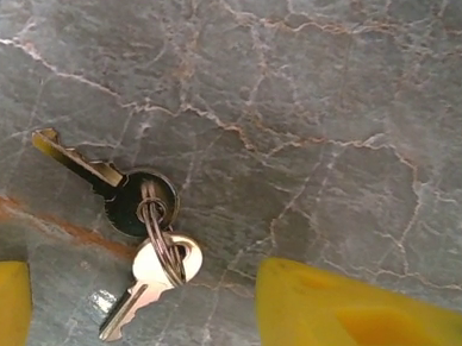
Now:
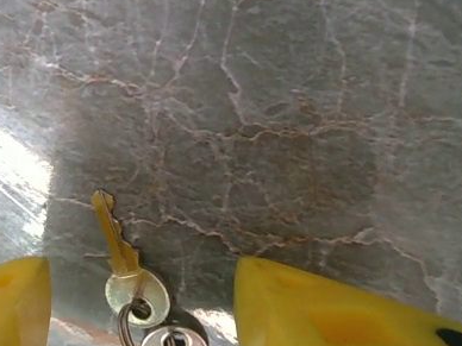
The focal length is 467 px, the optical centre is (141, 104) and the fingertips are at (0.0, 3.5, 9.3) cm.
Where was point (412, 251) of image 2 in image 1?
[410, 158]
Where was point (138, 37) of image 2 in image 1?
out of view
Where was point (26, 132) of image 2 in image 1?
out of view
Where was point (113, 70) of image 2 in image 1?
out of view
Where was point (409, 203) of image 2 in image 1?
[419, 112]
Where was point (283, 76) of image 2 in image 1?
out of view
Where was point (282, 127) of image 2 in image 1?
[328, 22]
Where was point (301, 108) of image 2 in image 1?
[351, 4]
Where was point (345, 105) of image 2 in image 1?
[392, 7]
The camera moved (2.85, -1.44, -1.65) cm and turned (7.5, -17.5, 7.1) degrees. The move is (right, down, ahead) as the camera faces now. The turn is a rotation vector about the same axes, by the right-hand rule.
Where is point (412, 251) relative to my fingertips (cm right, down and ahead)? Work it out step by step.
Same point in image 1: (410, 158)
Lens distortion: small
With the camera's turn undone = (410, 158) rotated by (-7.5, 17.5, -7.1) degrees = (671, 191)
Disparity in x = 671 - 412 = 259 px
Pixels from centre = 671 - 141 = 530 px
Depth = (focal length × move right - pixels from centre × move ahead) / disparity = (467 × 2.85 - 530 × (-1.65)) / 259 = (1330.95 - (-874.5)) / 259 = 2205.45 / 259 = 8.5 cm
Right of the camera = (x - centre x) × depth / focal length = (412 - 141) × 8.5 / 467 = 4.9 cm
Down from the camera = (y - centre y) × depth / focal length = (251 - 104) × 8.5 / 467 = 2.7 cm
From the fingertips = (right, down, depth) - fingertips = (4.9, 2.7, 8.5) - (0.0, 3.5, 9.3) = (4.9, -0.8, -0.8) cm
Would closing now pinch that exact spot? maybe
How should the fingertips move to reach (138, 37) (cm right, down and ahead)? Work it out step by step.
Same point in image 1: out of view, so can't triangulate
Depth ≈ 8.9 cm
Right of the camera = (x - centre x) × depth / focal length = (138 - 141) × 8.9 / 467 = -0.1 cm
Down from the camera = (y - centre y) × depth / focal length = (37 - 104) × 8.9 / 467 = -1.3 cm
From the fingertips = (right, down, depth) - fingertips = (-0.1, -1.3, 8.9) - (0.0, 3.5, 9.3) = (-0.1, -4.8, -0.4) cm
Would closing now pinch that exact spot? no
